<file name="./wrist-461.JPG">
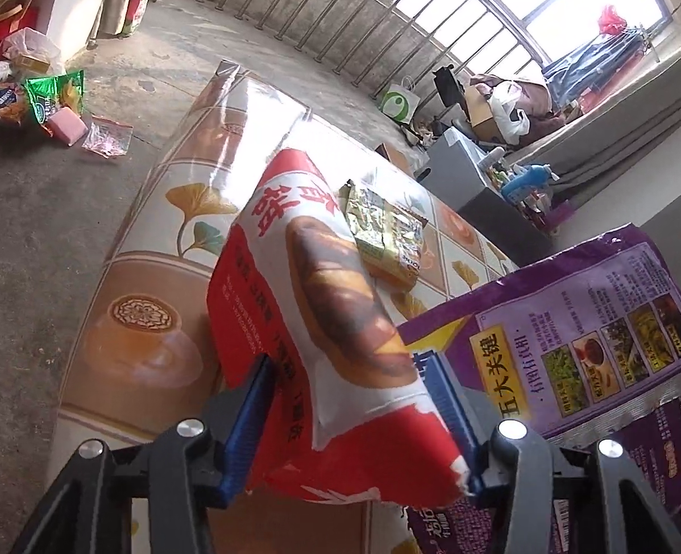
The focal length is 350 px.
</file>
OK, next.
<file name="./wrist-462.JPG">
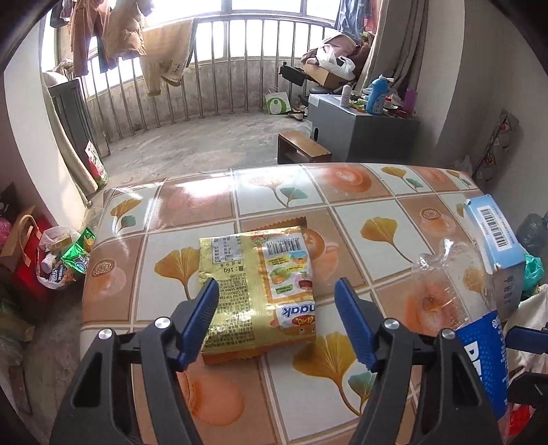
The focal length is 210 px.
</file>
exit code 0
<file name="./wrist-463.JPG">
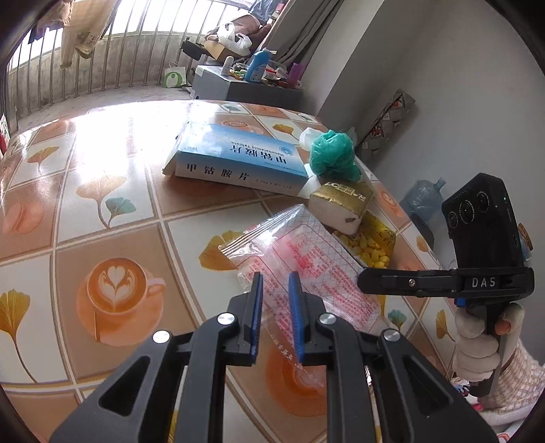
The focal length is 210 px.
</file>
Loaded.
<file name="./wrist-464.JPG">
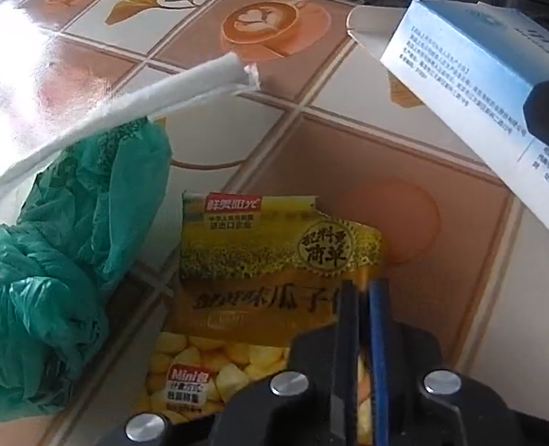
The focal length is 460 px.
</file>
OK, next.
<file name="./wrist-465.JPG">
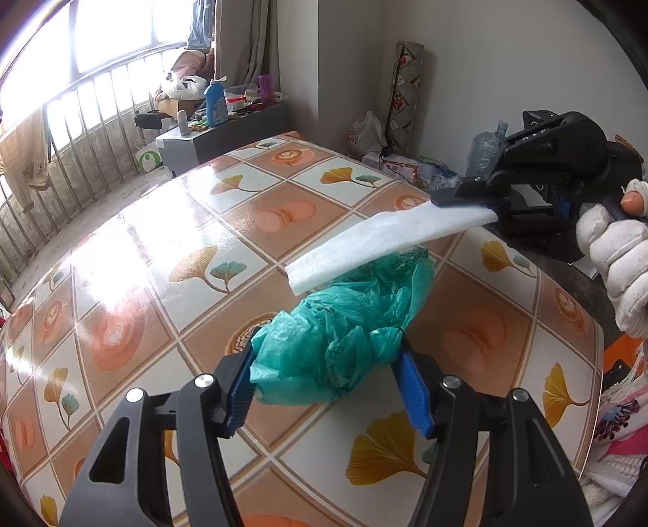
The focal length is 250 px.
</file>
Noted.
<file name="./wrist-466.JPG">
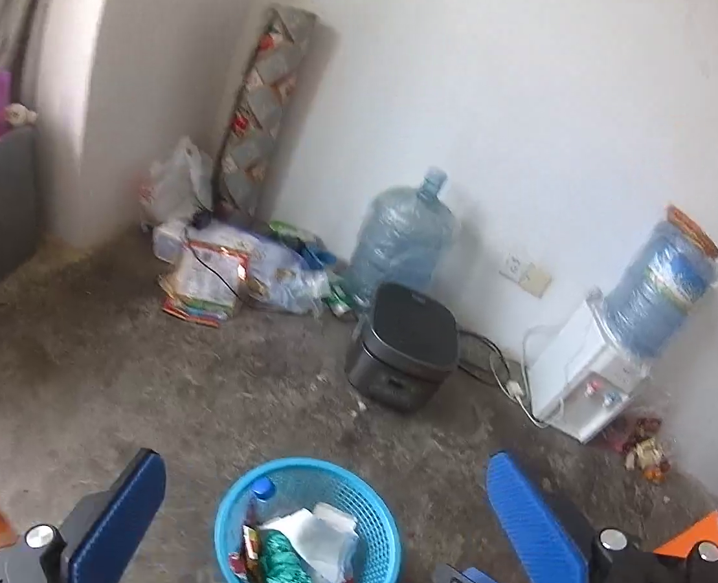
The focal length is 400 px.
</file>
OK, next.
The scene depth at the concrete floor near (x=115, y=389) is 70.1 cm.
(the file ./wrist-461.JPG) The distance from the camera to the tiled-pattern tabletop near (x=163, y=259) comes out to 18.7 cm.
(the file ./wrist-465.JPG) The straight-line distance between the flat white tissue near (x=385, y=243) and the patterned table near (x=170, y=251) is 19.7 cm.
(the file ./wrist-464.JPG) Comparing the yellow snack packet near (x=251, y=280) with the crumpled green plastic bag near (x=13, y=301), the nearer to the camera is the crumpled green plastic bag.
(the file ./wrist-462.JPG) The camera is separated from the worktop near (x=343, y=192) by 24.1 cm.
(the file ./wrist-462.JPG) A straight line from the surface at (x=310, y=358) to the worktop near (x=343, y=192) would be 18.7 cm long.
